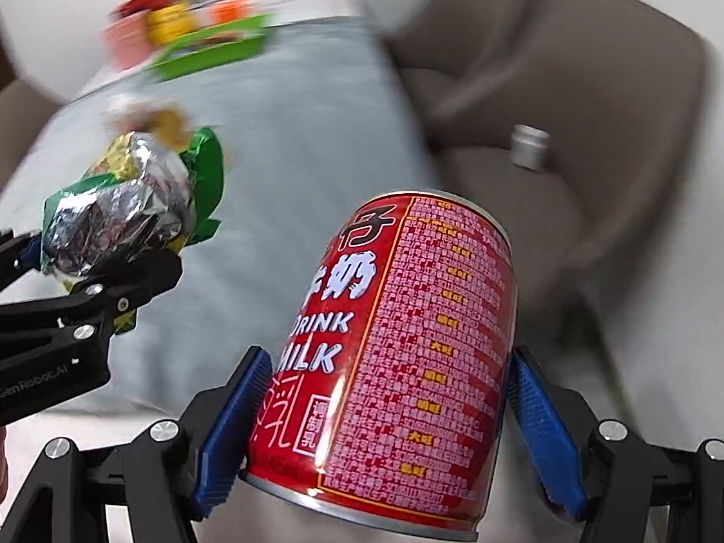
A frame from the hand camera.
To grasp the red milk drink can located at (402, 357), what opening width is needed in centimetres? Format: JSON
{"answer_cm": 5.8}
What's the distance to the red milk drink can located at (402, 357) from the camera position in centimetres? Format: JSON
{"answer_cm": 8.7}
